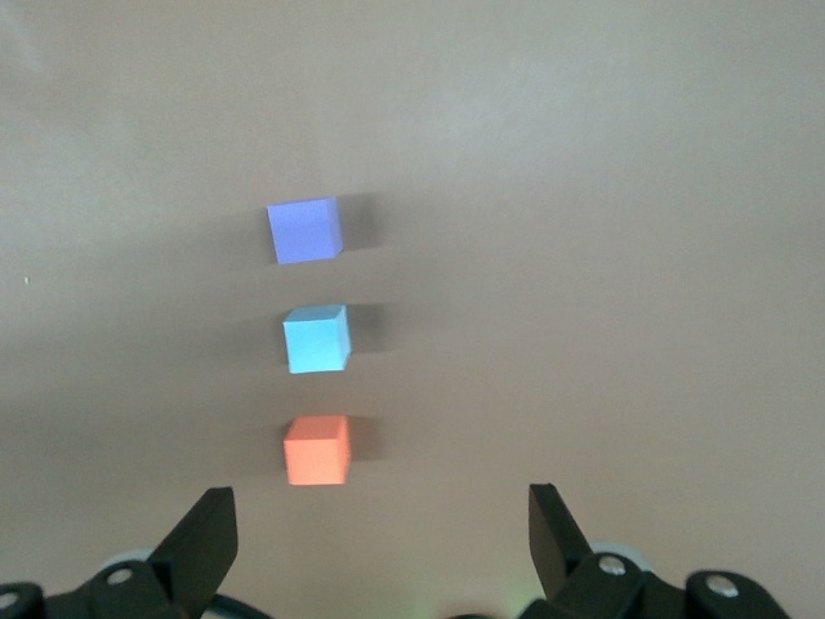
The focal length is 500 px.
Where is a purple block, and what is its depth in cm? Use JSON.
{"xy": [307, 231], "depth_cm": 51.3}
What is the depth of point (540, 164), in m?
0.545
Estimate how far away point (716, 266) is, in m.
0.573
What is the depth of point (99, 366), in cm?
62.5
